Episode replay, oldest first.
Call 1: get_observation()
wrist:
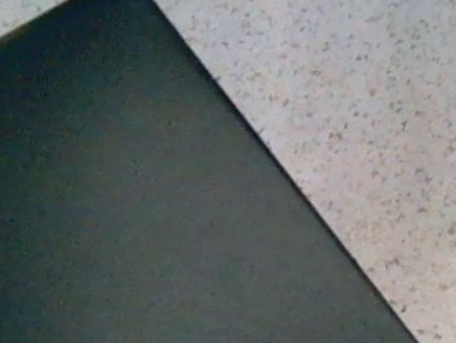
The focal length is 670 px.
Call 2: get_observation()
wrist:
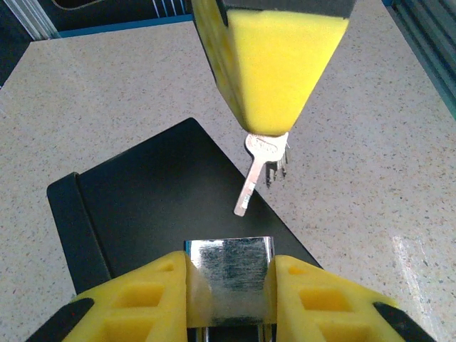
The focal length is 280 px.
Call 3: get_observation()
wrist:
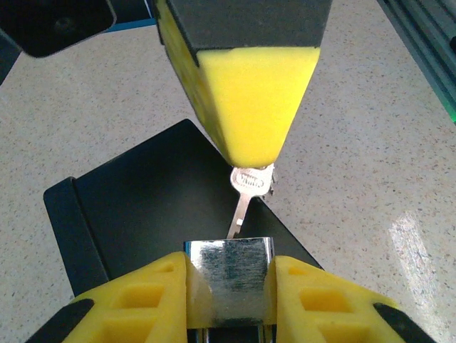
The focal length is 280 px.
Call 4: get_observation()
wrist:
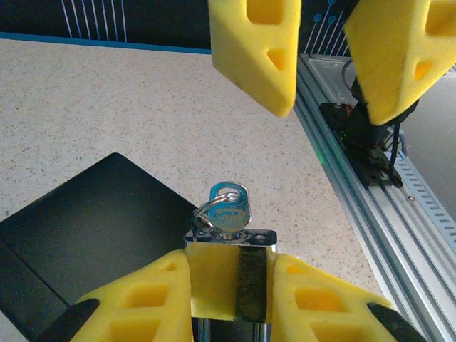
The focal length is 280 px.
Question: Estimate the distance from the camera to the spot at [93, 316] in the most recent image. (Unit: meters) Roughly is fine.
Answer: Approximately 0.06 meters.

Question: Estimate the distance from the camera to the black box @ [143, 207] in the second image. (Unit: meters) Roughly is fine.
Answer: Estimated at 0.13 meters.

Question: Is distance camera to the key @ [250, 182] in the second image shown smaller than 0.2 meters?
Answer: yes

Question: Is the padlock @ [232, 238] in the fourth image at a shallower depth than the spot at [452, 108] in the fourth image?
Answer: yes

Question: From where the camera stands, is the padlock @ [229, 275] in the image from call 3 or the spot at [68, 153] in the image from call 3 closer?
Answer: That's the padlock @ [229, 275] in the image from call 3.

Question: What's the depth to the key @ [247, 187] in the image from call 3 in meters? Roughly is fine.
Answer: I'd say 0.09 meters.

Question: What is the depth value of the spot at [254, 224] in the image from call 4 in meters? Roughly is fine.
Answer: Close to 0.35 meters.

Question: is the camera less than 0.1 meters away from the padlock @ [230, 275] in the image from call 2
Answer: yes

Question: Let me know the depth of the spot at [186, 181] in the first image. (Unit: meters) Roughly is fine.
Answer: Depth: 0.12 meters.

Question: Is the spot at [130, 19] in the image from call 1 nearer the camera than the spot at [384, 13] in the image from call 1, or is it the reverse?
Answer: The spot at [130, 19] in the image from call 1 is nearer.

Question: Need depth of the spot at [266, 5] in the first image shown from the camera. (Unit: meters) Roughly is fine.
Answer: The camera is 0.34 meters from the spot at [266, 5] in the first image shown.

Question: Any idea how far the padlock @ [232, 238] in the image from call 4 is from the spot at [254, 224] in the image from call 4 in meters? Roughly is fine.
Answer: Roughly 0.27 meters.

